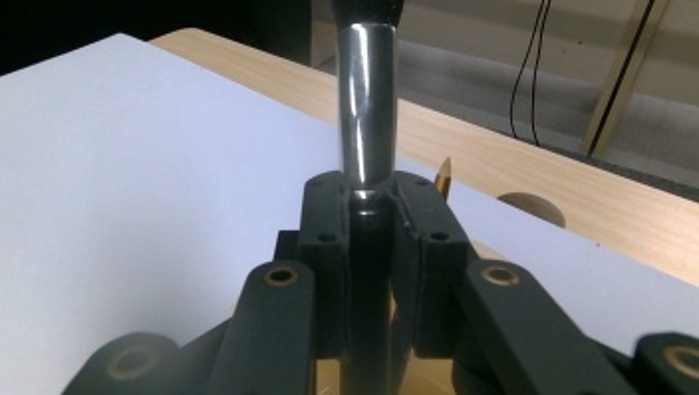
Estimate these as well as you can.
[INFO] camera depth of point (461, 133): 0.383 m.
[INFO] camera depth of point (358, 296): 0.095 m.
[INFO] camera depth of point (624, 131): 1.368 m.
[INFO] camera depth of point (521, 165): 0.346 m.
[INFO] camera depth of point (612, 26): 1.163 m.
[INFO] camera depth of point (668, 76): 1.159 m.
